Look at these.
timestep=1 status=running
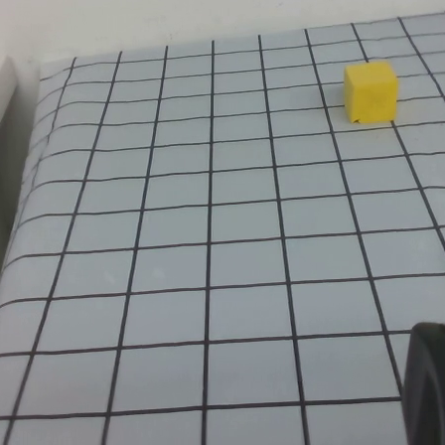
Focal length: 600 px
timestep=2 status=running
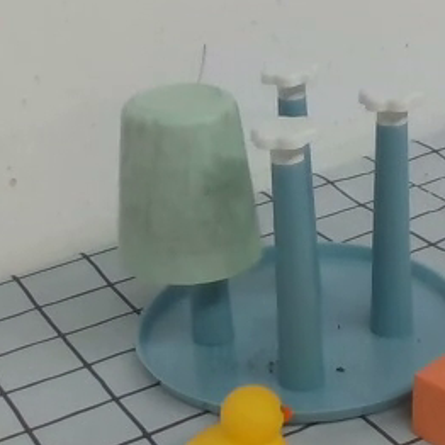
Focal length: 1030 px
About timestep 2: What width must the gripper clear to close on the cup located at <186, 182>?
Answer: Somewhere near 0.071 m.
